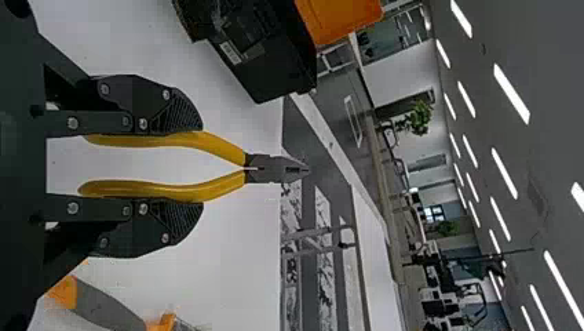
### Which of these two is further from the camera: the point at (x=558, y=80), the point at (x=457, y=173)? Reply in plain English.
the point at (x=457, y=173)

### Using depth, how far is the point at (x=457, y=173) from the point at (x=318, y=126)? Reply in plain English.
8.96 meters

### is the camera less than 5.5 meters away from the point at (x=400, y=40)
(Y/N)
N.

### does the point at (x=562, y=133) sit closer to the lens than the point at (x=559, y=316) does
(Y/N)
Y.

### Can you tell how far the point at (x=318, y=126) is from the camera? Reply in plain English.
Maybe 3.95 meters.

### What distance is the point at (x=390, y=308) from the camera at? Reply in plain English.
Its depth is about 1.36 meters.

